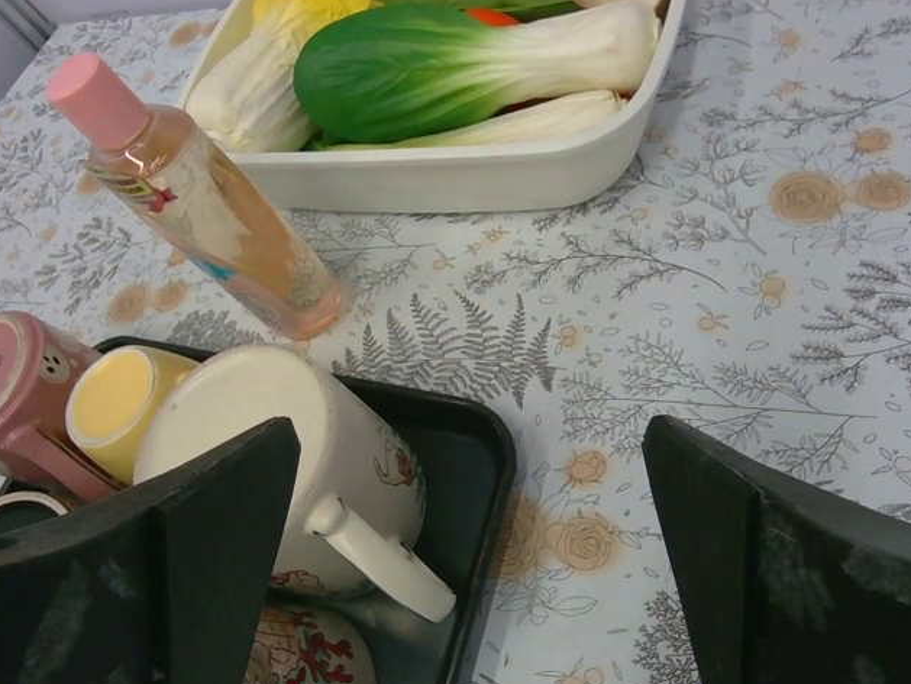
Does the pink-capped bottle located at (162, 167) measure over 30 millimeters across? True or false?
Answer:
true
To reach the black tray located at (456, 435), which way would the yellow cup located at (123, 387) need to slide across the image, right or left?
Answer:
right
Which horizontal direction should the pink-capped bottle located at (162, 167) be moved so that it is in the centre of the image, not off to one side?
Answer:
right
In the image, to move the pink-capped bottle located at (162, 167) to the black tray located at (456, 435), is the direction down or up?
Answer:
down
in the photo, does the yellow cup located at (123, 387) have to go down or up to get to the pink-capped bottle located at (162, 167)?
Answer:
up
